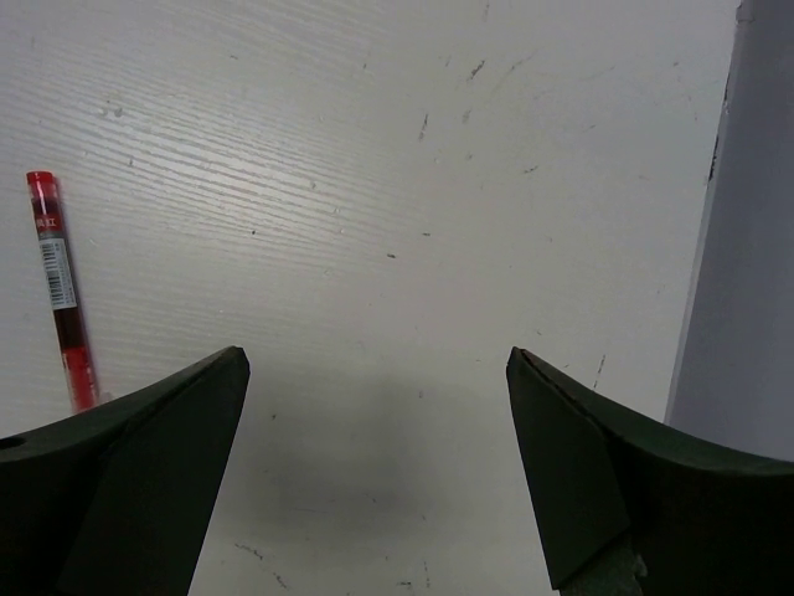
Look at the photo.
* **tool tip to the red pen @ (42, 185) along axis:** 0.085 m
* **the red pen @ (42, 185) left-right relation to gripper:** left
